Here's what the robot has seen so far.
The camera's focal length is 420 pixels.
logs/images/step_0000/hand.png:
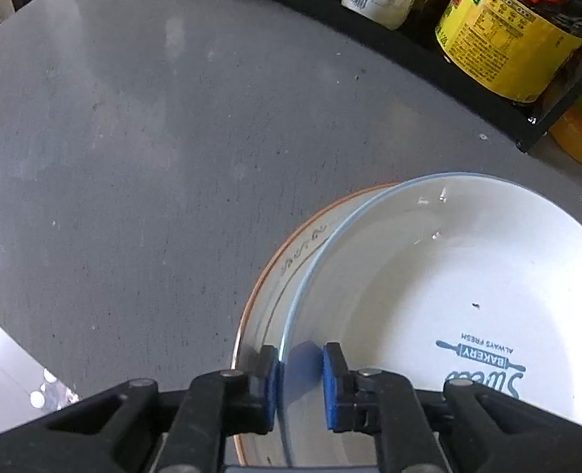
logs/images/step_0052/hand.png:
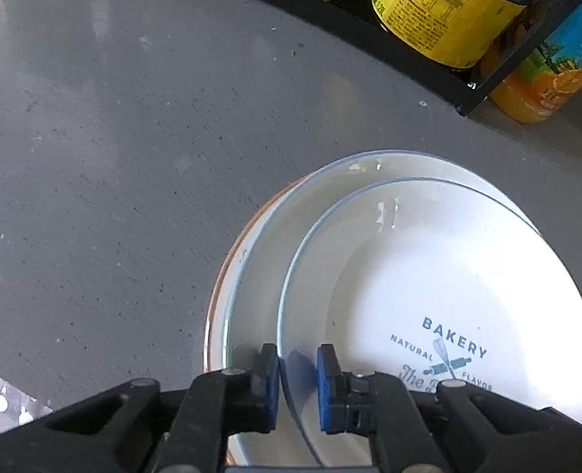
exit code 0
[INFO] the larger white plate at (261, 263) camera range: 16 cm.
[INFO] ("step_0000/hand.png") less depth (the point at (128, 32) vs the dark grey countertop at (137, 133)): The dark grey countertop at (137, 133).
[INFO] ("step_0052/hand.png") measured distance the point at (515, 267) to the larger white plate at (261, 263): 14 cm.
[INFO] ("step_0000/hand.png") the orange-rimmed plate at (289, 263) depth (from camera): 16 cm.
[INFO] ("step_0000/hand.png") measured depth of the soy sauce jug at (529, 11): 20 cm.
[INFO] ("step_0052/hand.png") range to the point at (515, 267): 20 cm.
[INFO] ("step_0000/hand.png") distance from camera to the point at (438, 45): 28 cm.
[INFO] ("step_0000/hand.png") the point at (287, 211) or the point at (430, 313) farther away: The point at (287, 211).
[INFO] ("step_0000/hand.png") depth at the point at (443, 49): 28 cm.
